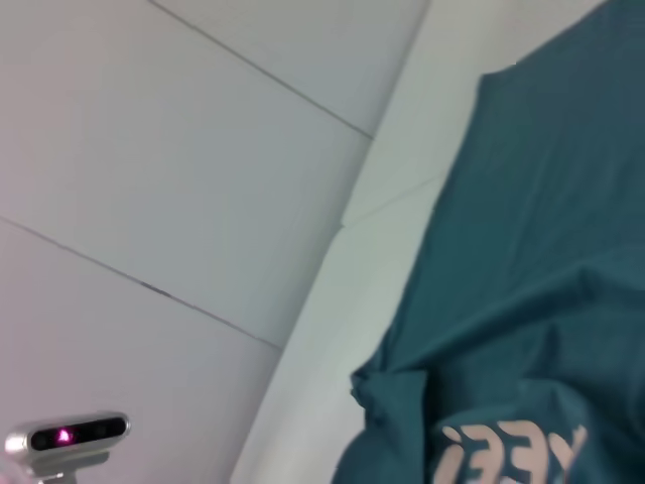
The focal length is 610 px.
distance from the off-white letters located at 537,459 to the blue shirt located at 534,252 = 16.1cm
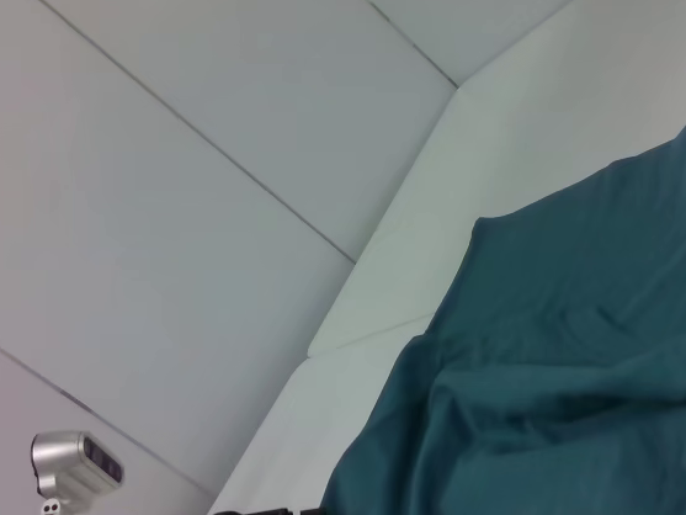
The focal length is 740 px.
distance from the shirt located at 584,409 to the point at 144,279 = 68.7cm
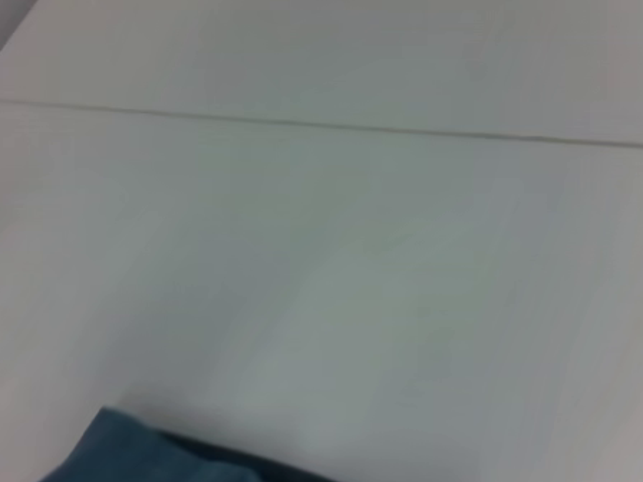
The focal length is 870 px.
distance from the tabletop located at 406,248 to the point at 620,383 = 14.0cm
